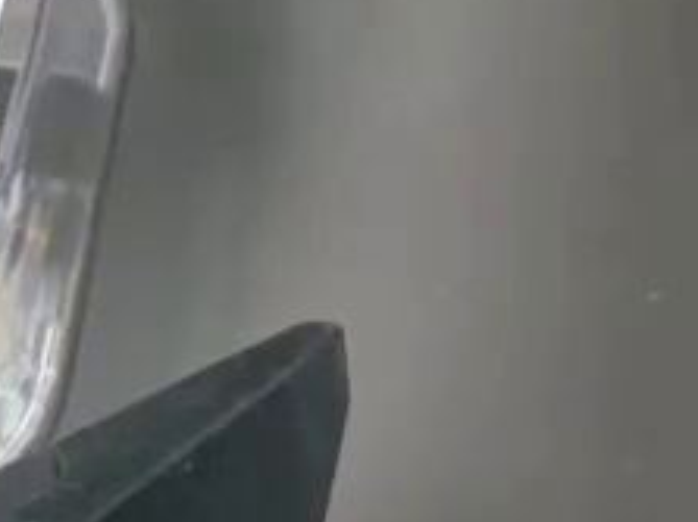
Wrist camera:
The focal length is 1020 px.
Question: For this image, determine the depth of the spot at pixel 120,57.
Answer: about 28.3 cm

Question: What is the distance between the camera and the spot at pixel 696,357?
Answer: about 24.4 cm

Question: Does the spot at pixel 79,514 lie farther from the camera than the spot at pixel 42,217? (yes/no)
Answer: no

